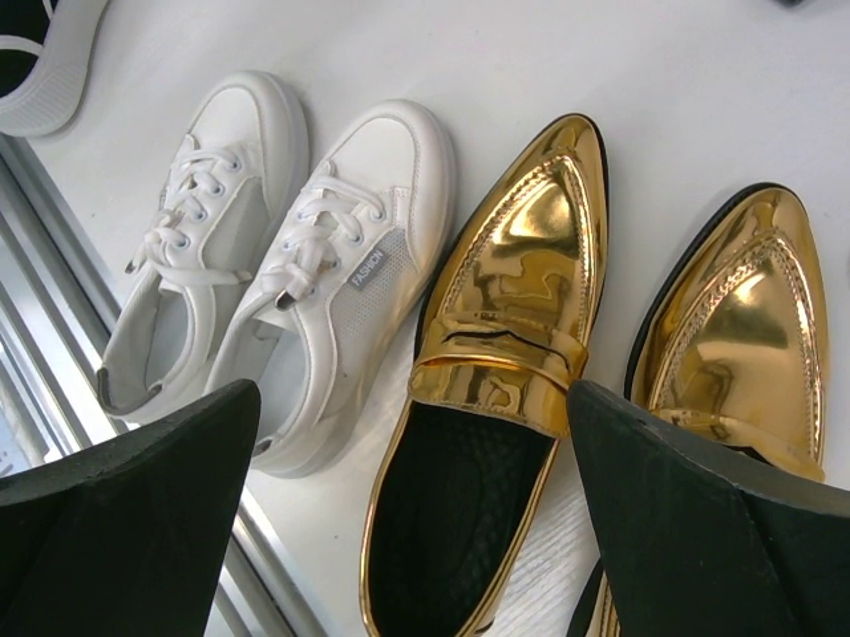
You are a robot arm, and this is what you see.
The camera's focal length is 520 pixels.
Question: Say whether the black-and-white sneaker near [45, 33] is less than 0.8 m from the pincer tips. Format: JSON
Answer: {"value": true}

Question: State whether the chunky white sneaker near [237, 175] appears left or right of the gripper. Format: JSON
Answer: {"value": "left"}

Question: What's the camera's distance to the chunky white sneaker near [237, 175], in metres? A rough figure will do. Format: JSON
Answer: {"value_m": 0.31}

Question: How far must the arm move sideways so the gripper is aligned with the sole near [40, 106], in metres? A rough figure will do. Format: JSON Count right as positive.
Answer: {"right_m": -0.29}

